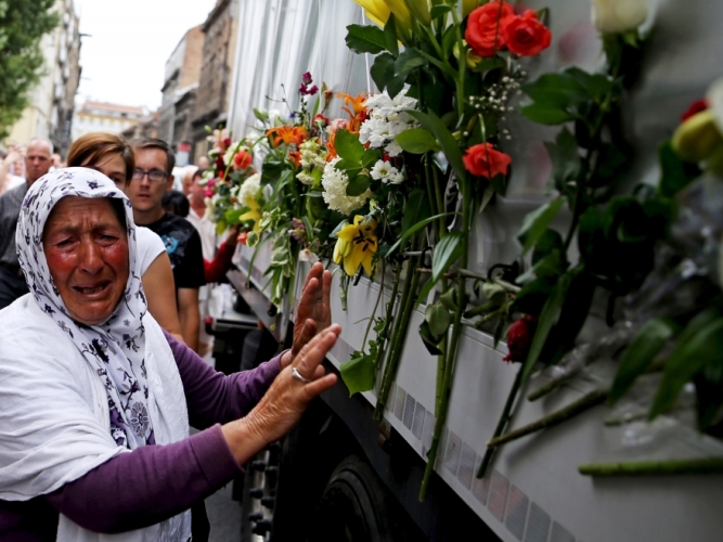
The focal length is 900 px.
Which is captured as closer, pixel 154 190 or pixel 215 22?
pixel 154 190

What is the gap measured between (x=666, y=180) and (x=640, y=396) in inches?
11.2

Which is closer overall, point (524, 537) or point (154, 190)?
point (524, 537)

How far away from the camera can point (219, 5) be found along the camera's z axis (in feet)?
162

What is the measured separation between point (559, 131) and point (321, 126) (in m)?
2.06

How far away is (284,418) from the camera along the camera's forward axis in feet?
6.85

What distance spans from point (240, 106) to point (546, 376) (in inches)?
238

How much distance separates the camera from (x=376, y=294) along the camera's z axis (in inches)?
102

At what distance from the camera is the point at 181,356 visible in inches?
113

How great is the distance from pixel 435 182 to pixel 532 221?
0.68 meters

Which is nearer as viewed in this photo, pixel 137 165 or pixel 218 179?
pixel 137 165

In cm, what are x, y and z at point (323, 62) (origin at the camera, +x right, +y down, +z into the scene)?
(-16, -87, 375)

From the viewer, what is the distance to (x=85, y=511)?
202cm

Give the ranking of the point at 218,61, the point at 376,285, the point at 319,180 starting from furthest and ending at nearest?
1. the point at 218,61
2. the point at 319,180
3. the point at 376,285

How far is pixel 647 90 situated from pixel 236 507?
17.5 feet

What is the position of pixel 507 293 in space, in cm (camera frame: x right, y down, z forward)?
(26, 4, 161)

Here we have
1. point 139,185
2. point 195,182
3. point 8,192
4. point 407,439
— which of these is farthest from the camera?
point 195,182

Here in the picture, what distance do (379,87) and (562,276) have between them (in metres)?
0.99

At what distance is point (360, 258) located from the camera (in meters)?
2.59

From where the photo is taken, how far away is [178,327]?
4.06 metres

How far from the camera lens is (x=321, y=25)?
3.82 m

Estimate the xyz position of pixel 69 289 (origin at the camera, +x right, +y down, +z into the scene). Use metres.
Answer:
(-0.76, 0.05, 2.37)

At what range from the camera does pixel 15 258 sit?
5.30 meters
